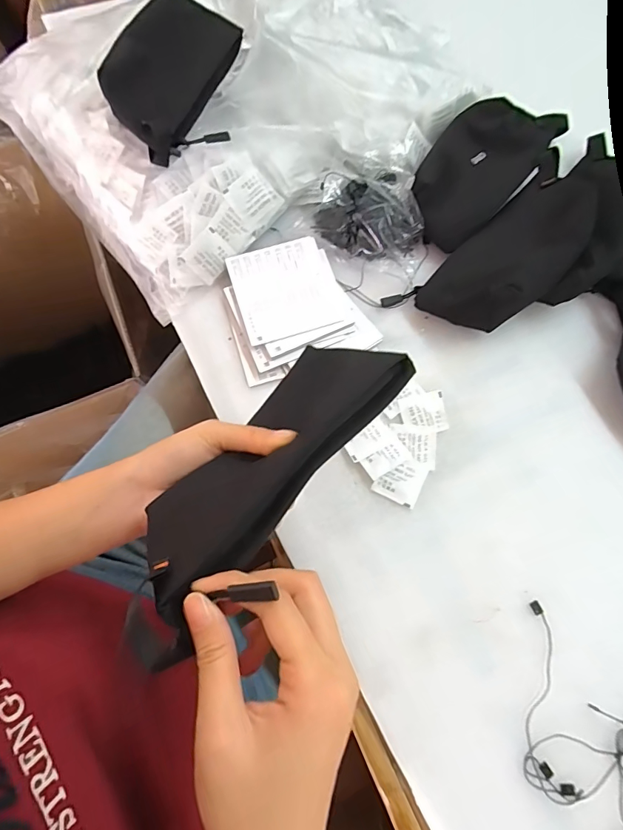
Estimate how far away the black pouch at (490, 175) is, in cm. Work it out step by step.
Edge pixels: (564, 114), (445, 253)
Actual size ≈ 19.7 cm
Size in pixels = sqrt((564 - 445)^2 + (253 - 114)^2) = 183 px
Focal length ≈ 430 px
Distance from the camera = focal length * actual size / size in pixels = 430 * 19.7 / 183 = 46.3 cm
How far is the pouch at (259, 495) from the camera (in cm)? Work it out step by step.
Edge pixels: (393, 353), (144, 668)
Actual size ≈ 24.1 cm
Size in pixels = sqrt((393 - 144)^2 + (668 - 353)^2) = 402 px
Distance from the camera = focal length * actual size / size in pixels = 430 * 24.1 / 402 = 25.8 cm
